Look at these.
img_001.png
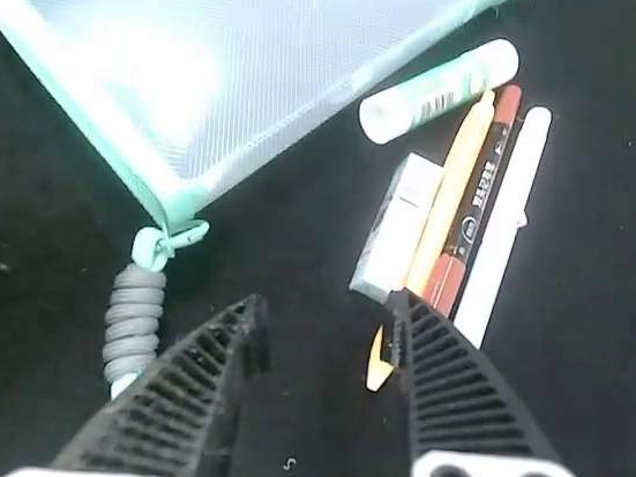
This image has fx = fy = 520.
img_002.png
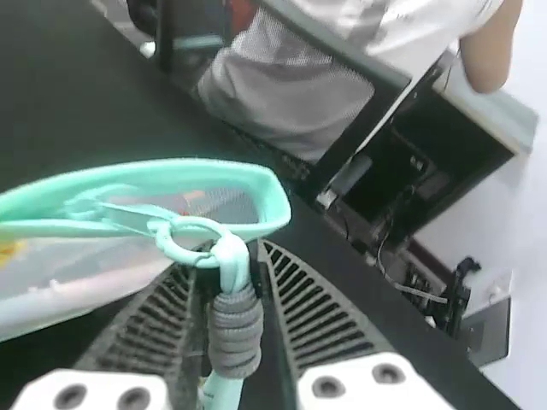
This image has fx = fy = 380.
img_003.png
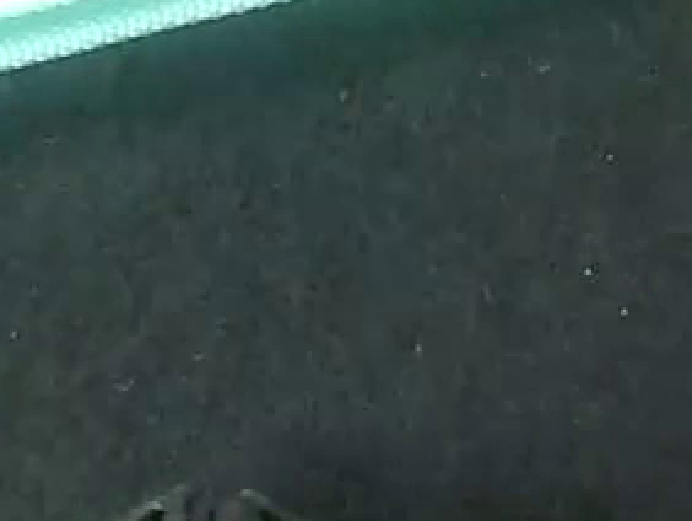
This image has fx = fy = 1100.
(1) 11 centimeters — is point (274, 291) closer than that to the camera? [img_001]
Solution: no
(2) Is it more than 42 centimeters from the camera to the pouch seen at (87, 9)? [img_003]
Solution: no
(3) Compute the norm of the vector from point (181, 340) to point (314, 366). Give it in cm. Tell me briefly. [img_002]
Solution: Best guess: 3.1 centimeters.
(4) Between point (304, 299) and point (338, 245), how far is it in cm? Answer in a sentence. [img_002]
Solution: I'd say 37.5 centimeters.
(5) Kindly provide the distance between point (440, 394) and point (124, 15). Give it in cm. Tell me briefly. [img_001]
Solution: About 18.4 centimeters apart.
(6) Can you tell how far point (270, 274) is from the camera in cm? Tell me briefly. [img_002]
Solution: About 11.1 centimeters.
